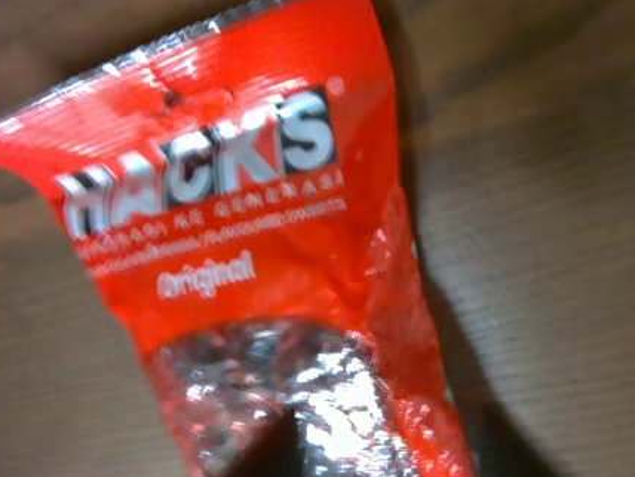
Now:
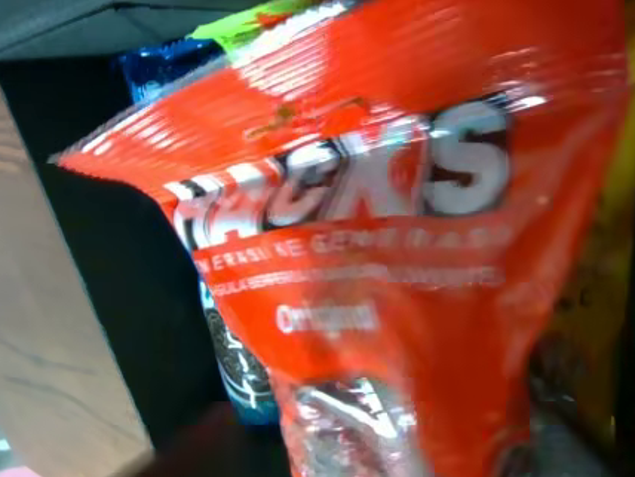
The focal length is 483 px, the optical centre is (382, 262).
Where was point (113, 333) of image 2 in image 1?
out of view
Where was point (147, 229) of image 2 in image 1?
out of view
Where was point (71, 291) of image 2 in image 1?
out of view
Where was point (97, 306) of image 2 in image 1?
out of view
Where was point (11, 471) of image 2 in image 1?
out of view
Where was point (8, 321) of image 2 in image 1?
out of view
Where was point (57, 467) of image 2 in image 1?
out of view
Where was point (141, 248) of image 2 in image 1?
out of view
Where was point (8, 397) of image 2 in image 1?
out of view
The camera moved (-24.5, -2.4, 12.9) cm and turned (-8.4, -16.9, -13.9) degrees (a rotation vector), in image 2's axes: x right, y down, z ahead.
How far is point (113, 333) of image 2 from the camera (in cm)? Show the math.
In image 1: out of view, so can't triangulate
Estimated depth ≈ 19.2 cm
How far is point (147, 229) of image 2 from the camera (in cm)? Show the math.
In image 1: out of view, so can't triangulate
Estimated depth ≈ 20.0 cm
